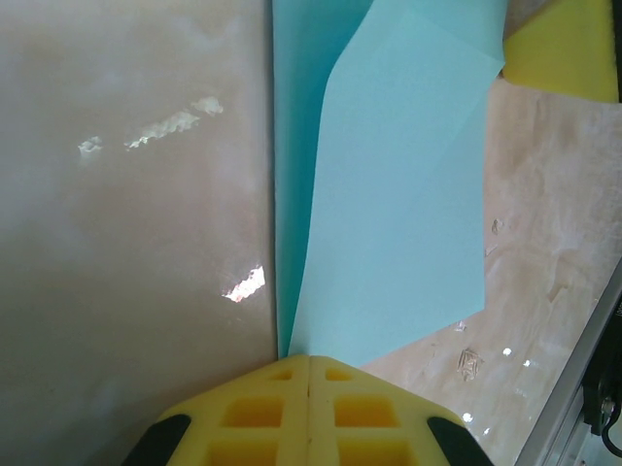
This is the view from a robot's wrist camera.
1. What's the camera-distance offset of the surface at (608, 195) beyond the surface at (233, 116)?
191 mm
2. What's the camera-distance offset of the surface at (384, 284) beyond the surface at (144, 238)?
43 mm
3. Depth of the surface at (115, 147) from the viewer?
61 mm
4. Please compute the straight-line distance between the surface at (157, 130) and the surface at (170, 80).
9 mm
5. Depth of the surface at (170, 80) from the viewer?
66 mm
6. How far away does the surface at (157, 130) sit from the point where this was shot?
65 mm
